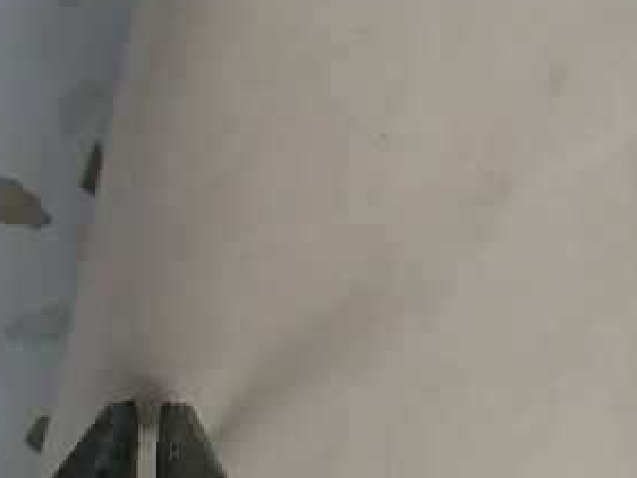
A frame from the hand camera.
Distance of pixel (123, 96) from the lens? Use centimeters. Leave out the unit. 19.8
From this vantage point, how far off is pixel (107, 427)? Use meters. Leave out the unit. 0.124
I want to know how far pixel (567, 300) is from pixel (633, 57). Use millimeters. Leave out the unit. 66
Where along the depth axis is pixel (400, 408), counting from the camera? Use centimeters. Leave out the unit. 24.3
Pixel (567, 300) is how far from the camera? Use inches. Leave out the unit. 10.0
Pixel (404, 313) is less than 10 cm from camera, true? Nope
